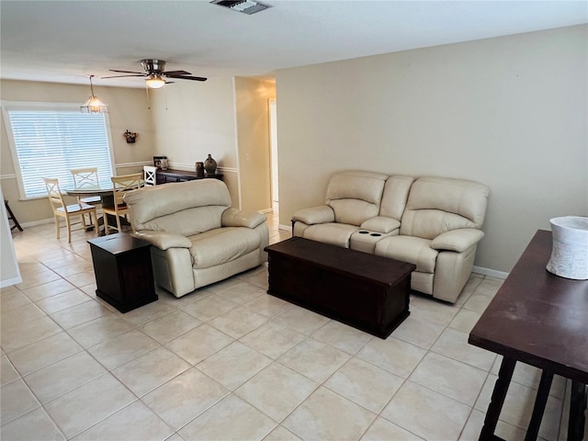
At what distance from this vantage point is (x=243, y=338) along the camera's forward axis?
2.77m

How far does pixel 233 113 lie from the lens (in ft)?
19.3

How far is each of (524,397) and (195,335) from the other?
2.28 metres

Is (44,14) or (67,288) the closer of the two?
(44,14)

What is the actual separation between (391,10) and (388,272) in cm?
195

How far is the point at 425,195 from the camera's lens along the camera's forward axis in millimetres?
3781

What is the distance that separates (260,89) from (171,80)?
166cm

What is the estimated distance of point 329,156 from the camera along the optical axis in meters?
4.82

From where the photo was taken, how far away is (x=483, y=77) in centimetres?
349

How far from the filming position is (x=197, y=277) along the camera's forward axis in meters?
3.48

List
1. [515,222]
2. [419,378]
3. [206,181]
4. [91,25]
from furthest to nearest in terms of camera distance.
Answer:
[206,181] > [515,222] > [91,25] > [419,378]

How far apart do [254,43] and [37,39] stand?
1.95 metres

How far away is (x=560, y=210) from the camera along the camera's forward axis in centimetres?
333

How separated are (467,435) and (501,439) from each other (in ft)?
0.80

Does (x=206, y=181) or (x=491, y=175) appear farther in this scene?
(x=206, y=181)

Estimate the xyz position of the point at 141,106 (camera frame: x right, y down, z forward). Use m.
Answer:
(-3.19, -2.38, 7.37)

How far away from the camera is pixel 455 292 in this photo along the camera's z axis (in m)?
3.18

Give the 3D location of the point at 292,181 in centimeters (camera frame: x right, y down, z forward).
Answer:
(-2, -59, 531)

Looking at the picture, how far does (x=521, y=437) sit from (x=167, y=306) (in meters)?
2.80

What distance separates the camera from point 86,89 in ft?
21.5

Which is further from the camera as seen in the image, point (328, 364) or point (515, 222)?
point (515, 222)

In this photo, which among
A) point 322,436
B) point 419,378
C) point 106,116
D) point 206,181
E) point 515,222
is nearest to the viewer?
point 322,436

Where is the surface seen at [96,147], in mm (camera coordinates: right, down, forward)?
(-3836, -1422, 6879)
